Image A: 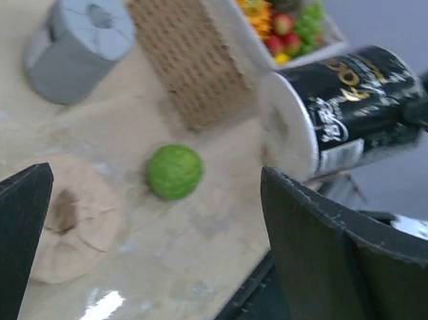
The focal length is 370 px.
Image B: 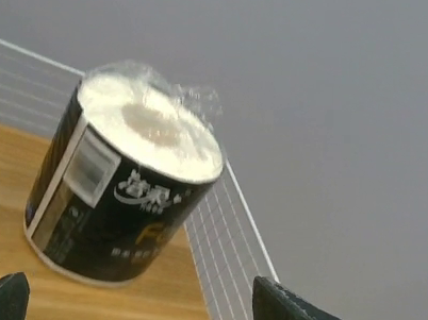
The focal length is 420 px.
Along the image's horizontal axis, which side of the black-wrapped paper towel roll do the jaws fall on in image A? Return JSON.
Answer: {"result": "left"}
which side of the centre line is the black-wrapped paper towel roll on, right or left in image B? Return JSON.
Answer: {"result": "left"}
